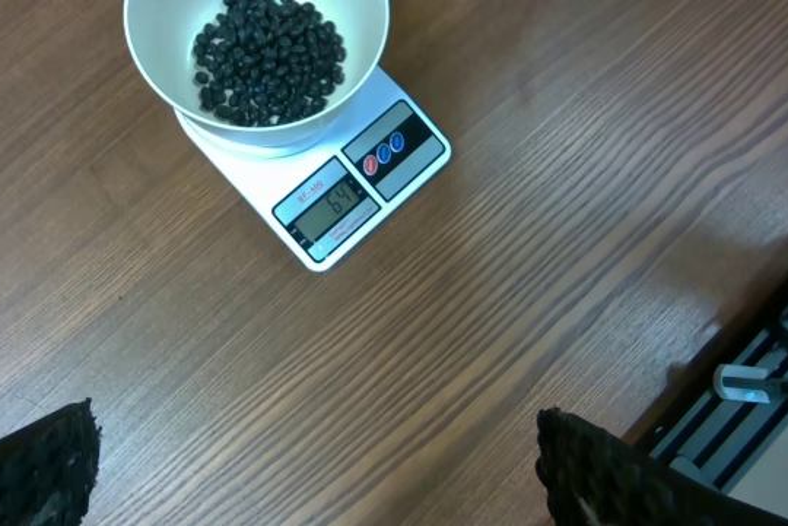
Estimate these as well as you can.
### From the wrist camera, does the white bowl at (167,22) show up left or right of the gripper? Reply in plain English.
From the hand's current position, the white bowl at (167,22) is to the left.

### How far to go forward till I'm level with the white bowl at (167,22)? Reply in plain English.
In the gripper's forward direction, the gap from the tips to the white bowl at (167,22) measures 0.303 metres.

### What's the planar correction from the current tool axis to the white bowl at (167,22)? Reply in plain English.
The sideways and vertical offset from the gripper's axis to the white bowl at (167,22) is 0.115 metres left and 0.079 metres up.

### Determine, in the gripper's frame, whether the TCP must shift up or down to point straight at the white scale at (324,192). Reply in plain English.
In the gripper frame, the vertical direction toward the white scale at (324,192) is down.

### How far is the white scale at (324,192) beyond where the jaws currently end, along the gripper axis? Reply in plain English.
The axial distance from the jaws to the white scale at (324,192) is 0.280 metres.

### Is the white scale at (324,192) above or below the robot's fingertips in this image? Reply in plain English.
The white scale at (324,192) appears above the robot's fingertips in the image.

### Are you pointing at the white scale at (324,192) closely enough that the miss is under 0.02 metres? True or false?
False.

